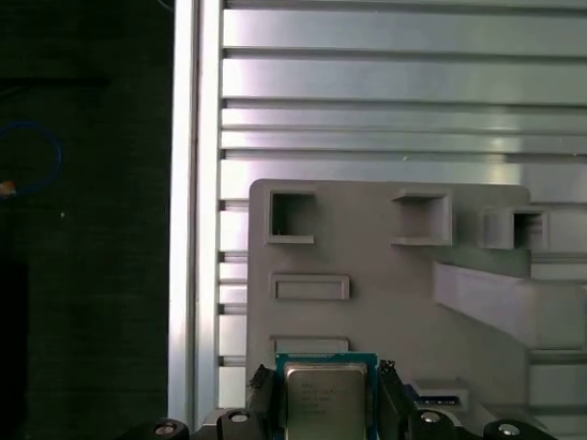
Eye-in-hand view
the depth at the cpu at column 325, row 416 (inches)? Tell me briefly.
Around 5.8 inches.
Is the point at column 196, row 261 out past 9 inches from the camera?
Yes
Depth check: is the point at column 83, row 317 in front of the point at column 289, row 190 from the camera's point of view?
No
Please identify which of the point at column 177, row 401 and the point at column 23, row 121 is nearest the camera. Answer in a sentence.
The point at column 177, row 401 is the nearer one.
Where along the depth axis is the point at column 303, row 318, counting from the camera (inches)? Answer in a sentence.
It's roughly 12.5 inches from the lens.
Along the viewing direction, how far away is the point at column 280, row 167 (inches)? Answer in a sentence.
It's 13.0 inches away.
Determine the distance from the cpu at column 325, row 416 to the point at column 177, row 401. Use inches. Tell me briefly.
Best guess: 8.4 inches.
